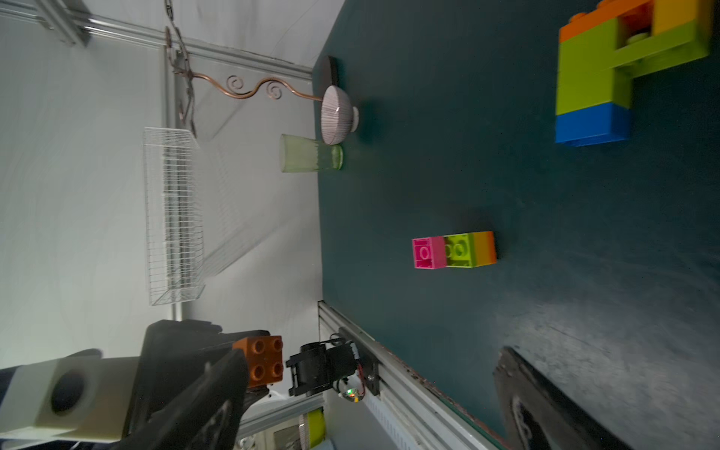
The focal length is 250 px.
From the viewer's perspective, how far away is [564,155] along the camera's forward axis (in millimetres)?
213

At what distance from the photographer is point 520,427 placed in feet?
0.269

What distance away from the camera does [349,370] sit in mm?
538

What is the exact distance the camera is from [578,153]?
0.204m

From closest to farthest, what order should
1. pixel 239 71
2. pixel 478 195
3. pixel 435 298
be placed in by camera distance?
pixel 478 195, pixel 435 298, pixel 239 71

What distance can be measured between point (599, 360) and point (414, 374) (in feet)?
0.847

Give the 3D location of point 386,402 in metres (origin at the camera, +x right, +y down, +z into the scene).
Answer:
(0.034, 0.313, 0.462)

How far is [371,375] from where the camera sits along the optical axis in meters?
0.495

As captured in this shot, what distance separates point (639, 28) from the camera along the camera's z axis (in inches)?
6.36

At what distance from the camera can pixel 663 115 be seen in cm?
16.2

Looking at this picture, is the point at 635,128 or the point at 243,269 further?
the point at 243,269

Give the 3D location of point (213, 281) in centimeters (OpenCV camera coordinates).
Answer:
(-43.2, 16.2, 71.0)

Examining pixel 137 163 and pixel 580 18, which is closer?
pixel 580 18

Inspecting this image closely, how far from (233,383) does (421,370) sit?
13.98 inches

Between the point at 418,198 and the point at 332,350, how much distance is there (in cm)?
36.8

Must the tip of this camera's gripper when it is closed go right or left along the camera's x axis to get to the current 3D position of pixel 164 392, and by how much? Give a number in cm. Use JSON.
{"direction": "left", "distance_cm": 14.4}

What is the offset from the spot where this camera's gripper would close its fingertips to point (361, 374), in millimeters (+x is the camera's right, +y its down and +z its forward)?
(-13, 252, 434)

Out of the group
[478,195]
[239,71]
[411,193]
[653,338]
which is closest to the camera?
[653,338]

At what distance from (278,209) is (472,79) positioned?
653 mm

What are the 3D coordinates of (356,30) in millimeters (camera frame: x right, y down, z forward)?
(-24, -383, 548)

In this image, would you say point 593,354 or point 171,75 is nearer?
point 593,354

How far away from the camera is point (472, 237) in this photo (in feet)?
0.843

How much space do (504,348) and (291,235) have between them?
0.671 m

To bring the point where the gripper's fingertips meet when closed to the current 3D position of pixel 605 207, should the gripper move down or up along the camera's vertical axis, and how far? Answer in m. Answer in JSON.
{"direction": "up", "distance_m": 0.059}

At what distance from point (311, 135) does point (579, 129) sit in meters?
0.775

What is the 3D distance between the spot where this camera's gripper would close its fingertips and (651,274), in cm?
20.4

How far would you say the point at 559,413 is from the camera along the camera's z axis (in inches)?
2.56
